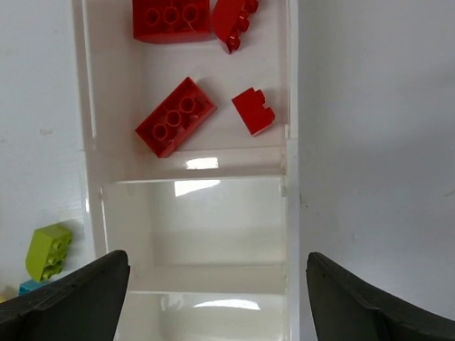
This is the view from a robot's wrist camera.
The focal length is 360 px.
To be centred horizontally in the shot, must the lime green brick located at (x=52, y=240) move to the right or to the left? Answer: Right
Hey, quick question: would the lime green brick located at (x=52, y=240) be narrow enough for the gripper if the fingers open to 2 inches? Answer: Yes
